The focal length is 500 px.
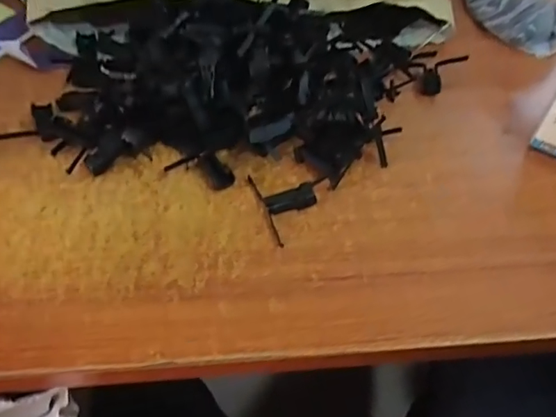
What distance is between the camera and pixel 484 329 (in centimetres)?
39.1

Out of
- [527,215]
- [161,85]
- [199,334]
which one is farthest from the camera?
[161,85]

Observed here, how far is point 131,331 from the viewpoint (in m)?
0.384

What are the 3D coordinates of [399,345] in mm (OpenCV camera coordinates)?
(94, 105, 384)

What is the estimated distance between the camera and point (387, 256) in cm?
42.9

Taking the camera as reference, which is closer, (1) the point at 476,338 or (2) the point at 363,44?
(1) the point at 476,338

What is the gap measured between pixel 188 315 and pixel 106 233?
111 millimetres

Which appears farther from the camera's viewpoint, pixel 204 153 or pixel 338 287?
pixel 204 153

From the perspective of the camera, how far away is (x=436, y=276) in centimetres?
41.7

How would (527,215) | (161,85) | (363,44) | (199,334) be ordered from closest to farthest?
1. (199,334)
2. (527,215)
3. (161,85)
4. (363,44)

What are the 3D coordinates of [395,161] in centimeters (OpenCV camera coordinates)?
(11.7, -4.7, 50.2)

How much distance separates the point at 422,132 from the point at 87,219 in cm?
34.6

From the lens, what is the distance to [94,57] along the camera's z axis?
562mm

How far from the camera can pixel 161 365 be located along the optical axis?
368 mm

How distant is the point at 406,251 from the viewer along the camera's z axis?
43.3 centimetres

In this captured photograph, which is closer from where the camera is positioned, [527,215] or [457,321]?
[457,321]

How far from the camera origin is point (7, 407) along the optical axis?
1.419 feet

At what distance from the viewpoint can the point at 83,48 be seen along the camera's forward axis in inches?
22.19

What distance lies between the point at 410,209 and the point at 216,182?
0.183m

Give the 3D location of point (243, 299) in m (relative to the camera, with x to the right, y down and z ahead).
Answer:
(-0.028, 0.073, 0.403)

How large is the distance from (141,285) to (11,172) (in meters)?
0.186

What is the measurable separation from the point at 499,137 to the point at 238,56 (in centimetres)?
27.8

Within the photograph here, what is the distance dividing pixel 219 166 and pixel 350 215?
13.2cm
